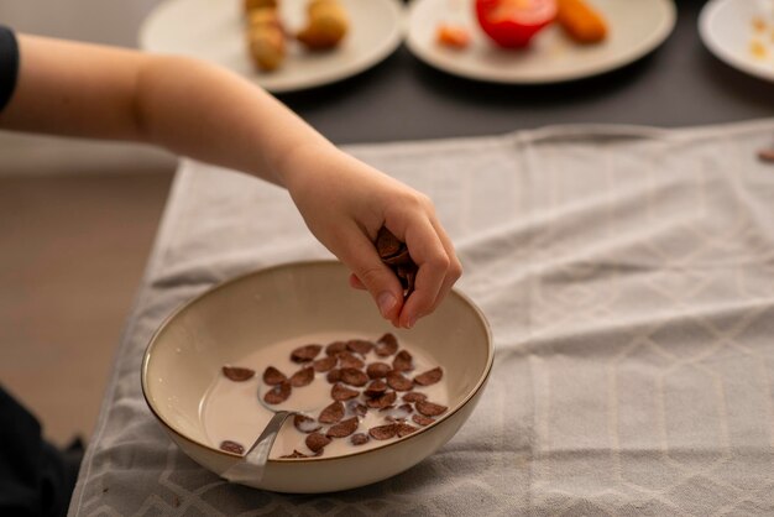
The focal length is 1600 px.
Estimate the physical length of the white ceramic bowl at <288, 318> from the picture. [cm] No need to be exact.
21
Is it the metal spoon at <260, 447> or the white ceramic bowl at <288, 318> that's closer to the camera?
metal spoon
